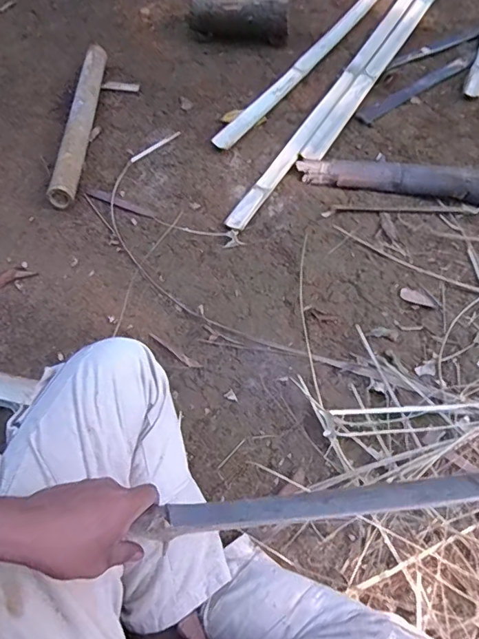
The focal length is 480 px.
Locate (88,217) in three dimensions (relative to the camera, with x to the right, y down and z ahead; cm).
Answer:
(-33.8, -22.9, 107.7)

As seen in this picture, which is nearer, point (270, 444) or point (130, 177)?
point (270, 444)

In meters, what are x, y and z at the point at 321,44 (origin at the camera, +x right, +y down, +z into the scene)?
(0.248, -0.829, 1.451)

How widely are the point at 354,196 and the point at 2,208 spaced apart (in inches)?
31.63

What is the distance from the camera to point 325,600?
576mm

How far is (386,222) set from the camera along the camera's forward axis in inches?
41.69

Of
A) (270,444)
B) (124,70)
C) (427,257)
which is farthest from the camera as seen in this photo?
(124,70)

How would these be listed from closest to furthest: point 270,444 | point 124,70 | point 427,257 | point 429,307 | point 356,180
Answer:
point 270,444, point 429,307, point 427,257, point 356,180, point 124,70

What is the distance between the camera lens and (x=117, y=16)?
1595mm

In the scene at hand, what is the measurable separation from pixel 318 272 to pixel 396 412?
0.324 m

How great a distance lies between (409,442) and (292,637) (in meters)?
0.354

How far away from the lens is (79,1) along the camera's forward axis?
1685 millimetres

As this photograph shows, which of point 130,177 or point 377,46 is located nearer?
point 130,177

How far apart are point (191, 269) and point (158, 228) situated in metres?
0.144

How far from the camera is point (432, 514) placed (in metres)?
0.689

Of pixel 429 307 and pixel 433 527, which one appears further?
pixel 429 307

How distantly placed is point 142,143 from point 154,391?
838mm

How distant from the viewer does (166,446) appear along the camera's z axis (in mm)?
588

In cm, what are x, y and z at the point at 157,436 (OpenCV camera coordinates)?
(-9.9, 14.2, 58.1)

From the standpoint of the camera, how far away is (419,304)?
916mm

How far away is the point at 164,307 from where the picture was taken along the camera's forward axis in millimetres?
933

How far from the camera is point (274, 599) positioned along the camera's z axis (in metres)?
0.578

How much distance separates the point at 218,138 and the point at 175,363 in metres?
0.636
